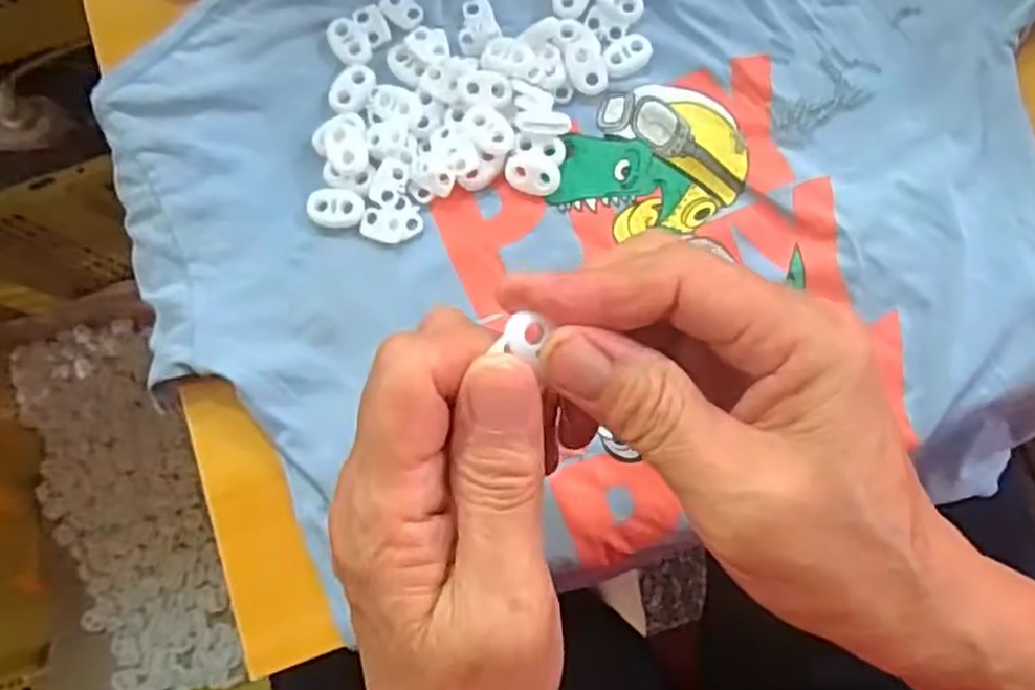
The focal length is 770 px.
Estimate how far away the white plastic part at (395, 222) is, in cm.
31.3
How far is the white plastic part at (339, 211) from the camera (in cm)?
31.2
